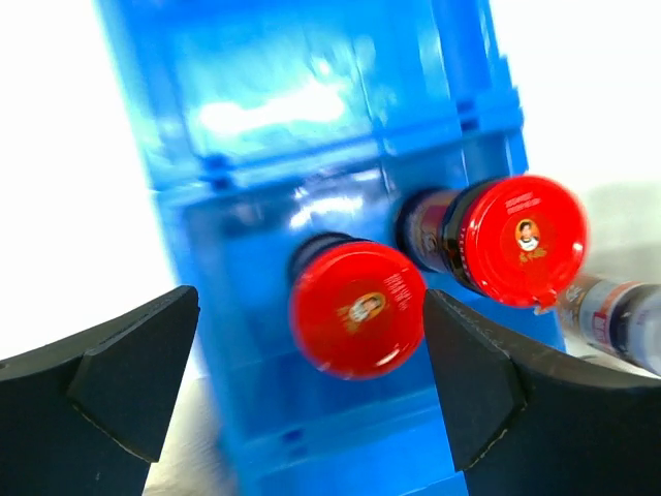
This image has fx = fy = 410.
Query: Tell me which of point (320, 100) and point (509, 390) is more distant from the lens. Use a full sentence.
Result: Between point (320, 100) and point (509, 390), the object deeper in the scene is point (320, 100).
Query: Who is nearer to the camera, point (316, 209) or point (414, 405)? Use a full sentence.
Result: Checking point (316, 209) against point (414, 405), the one with less depth is point (414, 405).
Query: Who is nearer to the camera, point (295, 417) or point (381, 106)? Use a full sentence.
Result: When point (295, 417) and point (381, 106) are compared by distance to the camera, the closer is point (295, 417).
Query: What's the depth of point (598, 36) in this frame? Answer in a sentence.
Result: The distance between the camera and point (598, 36) comes out to 33.3 cm.
